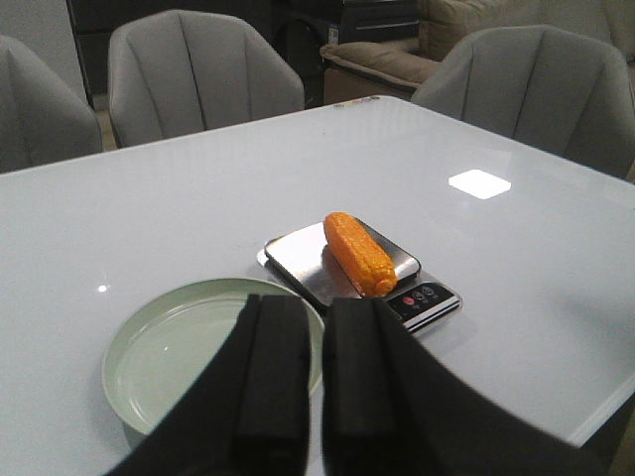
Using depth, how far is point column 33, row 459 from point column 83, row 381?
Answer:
8 cm
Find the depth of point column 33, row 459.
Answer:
37 cm
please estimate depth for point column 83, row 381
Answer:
43 cm
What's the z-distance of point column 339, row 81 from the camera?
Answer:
194 cm
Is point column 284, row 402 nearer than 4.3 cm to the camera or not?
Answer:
nope
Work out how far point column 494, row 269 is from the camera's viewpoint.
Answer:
60 cm
